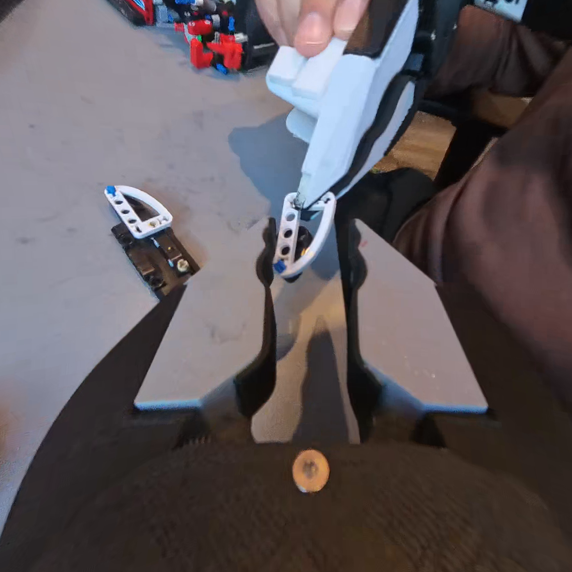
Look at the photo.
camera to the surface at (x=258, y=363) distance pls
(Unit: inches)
2.9 inches.
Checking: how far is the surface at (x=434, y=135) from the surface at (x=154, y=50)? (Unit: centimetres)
164.8 centimetres.
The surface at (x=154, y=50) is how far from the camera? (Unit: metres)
0.277 metres.
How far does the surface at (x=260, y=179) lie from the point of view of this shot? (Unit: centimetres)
23.9 centimetres.
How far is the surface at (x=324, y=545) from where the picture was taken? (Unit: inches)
1.8 inches.
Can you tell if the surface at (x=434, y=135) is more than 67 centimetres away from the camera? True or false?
True.
